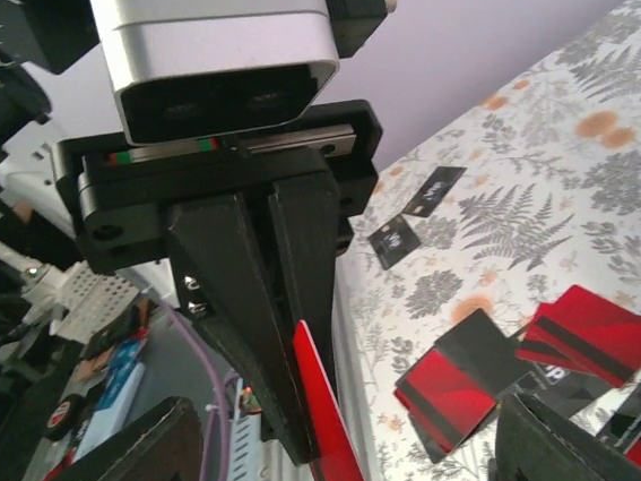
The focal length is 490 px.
<question>Tell me the horizontal and vertical moves to align the end effector with the red credit card at pixel (337, 475).</question>
<answer>Shift 0.2in to the left and 1.5in down.</answer>
<question>How far in front of the end effector tip, along its axis, is the red credit card at pixel (337, 475)?</question>
<answer>Approximately 0.7in.</answer>
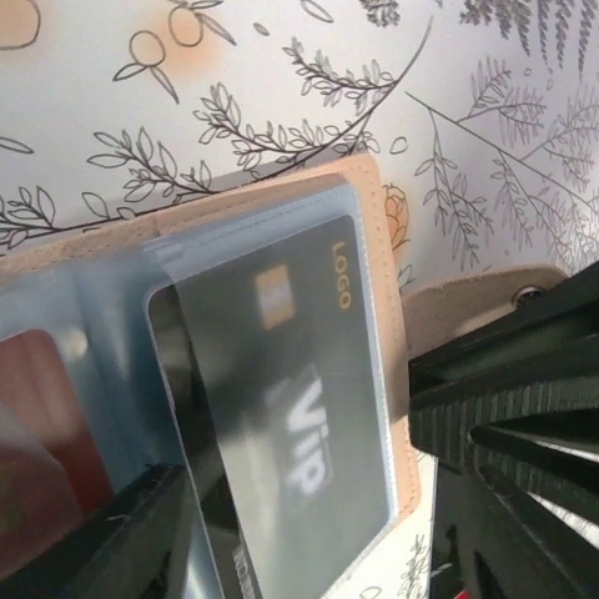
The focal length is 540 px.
<question>Tell me the horizontal and vertical moves to align the end effector with the black VIP credit card at pixel (276, 408).</question>
<answer>Shift 0.4in to the left and 0.2in up.</answer>
<question>How far in front of the end effector tip, along its axis, is the black VIP credit card at pixel (276, 408)?</question>
<answer>Approximately 0.7in.</answer>
